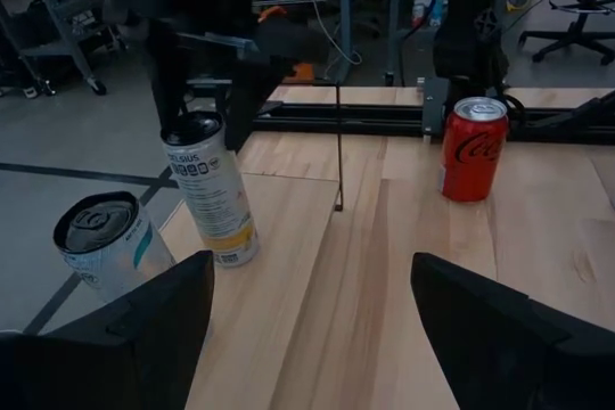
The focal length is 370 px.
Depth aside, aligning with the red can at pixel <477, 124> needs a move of 7.7 inches to the right and 0.2 inches up.
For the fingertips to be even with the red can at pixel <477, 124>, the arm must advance 12.4 inches.
